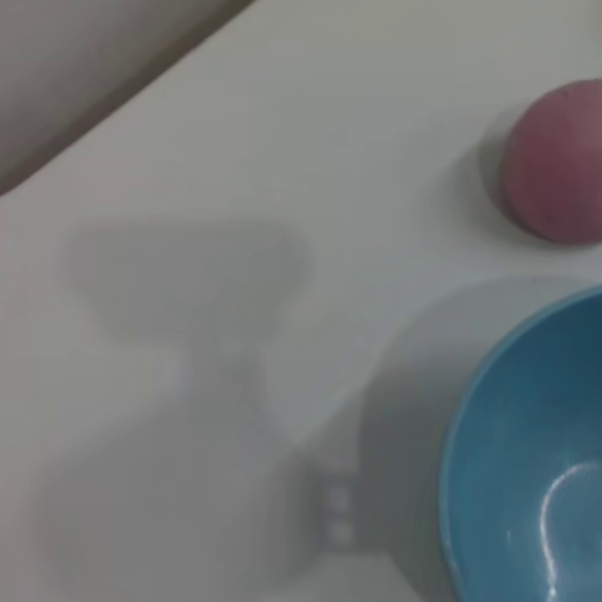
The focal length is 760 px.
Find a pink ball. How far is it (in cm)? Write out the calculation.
Position in the image: (568, 158)
Opposite edges: (566, 84), (566, 243)
Size in pixels = 243 - 84 = 159 px
Real size ≈ 6.3 cm
Depth = focal length · real size / size in pixels = 760 · 6.3 / 159 = 30.1 cm
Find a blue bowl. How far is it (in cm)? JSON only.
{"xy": [534, 491], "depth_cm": 28.8}
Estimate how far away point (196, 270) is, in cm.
33.6
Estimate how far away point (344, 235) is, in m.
0.335
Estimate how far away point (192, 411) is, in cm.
31.7
